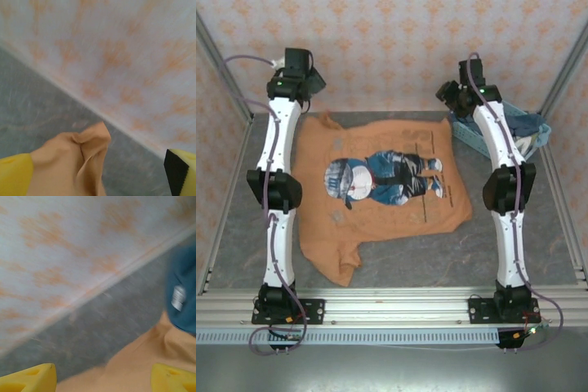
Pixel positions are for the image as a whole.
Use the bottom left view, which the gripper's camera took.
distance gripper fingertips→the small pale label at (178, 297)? 0.099 m
